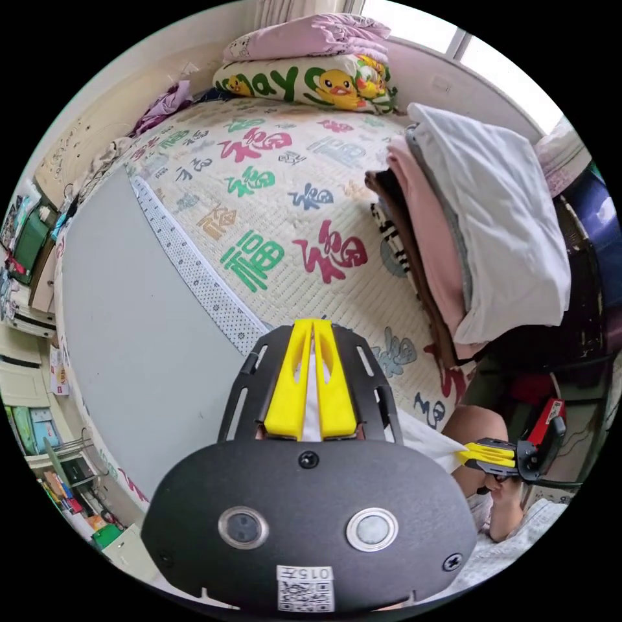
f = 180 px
Prompt: Which is further into the scene, the spot at (302, 168) or the spot at (160, 234)?
Response: The farther one is the spot at (302, 168).

Prompt: For this image, determine the depth of the patterned mat @ (291, 214).
Response: Depth: 317 millimetres.

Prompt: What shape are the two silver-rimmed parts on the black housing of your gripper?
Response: They are round.

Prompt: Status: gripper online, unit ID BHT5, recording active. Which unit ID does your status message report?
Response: The unit ID reported is BHT5.

Prompt: What's the distance from my viewpoint to the spot at (426, 255)?
Response: 245 millimetres from the camera.

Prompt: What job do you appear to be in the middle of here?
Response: It looks like clothes or other fabric items are being folded and stacked on a bed.

Prompt: Kindly provide the distance between the patterned mat @ (291, 214) and the spot at (160, 234).
Response: Just about 293 millimetres.

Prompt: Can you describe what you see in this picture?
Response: A black gripper with yellow fingers is over a bed with a cover printed with colourful Chinese characters, with a stack of folded fabric on the right, folded bedding at the far end, and a person holding a second yellow-fingered gripper.

